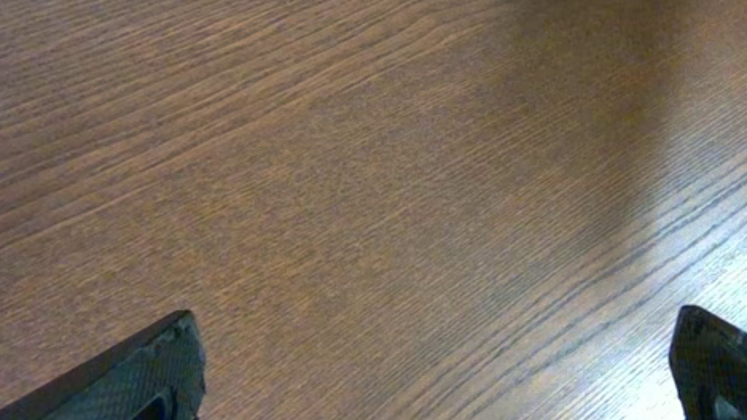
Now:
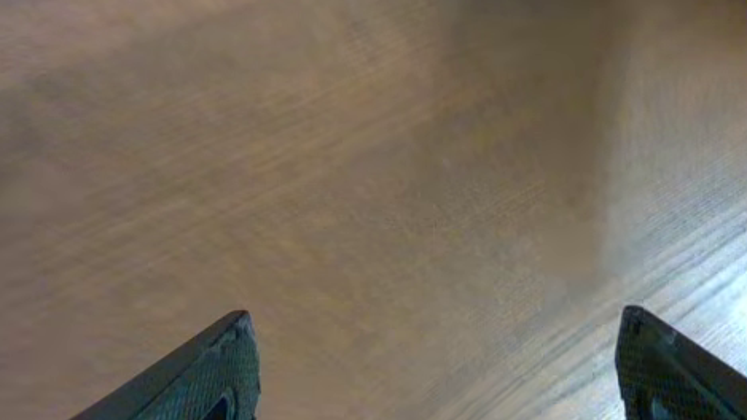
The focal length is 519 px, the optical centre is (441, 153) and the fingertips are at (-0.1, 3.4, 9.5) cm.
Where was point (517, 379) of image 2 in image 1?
[497, 346]
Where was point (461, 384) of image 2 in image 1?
[435, 351]
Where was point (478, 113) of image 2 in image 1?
[456, 53]
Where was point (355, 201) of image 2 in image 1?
[315, 149]
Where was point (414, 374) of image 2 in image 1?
[383, 341]
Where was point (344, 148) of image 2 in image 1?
[301, 90]
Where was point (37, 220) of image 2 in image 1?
out of view
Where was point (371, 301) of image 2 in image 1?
[334, 261]
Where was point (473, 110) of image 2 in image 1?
[450, 49]
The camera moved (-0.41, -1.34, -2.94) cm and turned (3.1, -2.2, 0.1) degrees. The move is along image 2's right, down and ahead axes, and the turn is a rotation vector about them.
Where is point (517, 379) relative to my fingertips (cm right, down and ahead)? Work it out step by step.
In image 1: (497, 346)
Lens distortion: small
With the camera's turn undone = (497, 346) rotated by (-3.1, 2.2, -0.1) degrees = (519, 380)
Parallax in x = 519 − 517 = 2 px, too small to triangulate
Depth ≈ 26.0 cm
Right of the camera = (x − centre x) × depth ÷ focal length = (517 − 441) × 26.0 ÷ 519 = 3.8 cm
Down from the camera = (y − centre y) × depth ÷ focal length = (379 − 153) × 26.0 ÷ 519 = 11.3 cm
From the fingertips = (right, down, depth) − fingertips = (3.8, 11.3, 26.0) − (-0.1, 3.4, 9.5) = (3.9, 7.9, 16.5) cm
Between the fingers? no
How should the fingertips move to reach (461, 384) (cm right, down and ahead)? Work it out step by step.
In image 1: (435, 351)
Lens distortion: small
With the camera's turn undone = (435, 351) rotated by (-3.1, 2.2, -0.1) degrees = (455, 384)
Parallax in x = 455 − 461 = -6 px, too small to triangulate
Depth ≈ 25.3 cm
Right of the camera = (x − centre x) × depth ÷ focal length = (461 − 441) × 25.3 ÷ 519 = 1.0 cm
Down from the camera = (y − centre y) × depth ÷ focal length = (384 − 153) × 25.3 ÷ 519 = 11.3 cm
From the fingertips = (right, down, depth) − fingertips = (1.0, 11.3, 25.3) − (-0.1, 3.4, 9.5) = (1.1, 7.9, 15.8) cm
Between the fingers? no
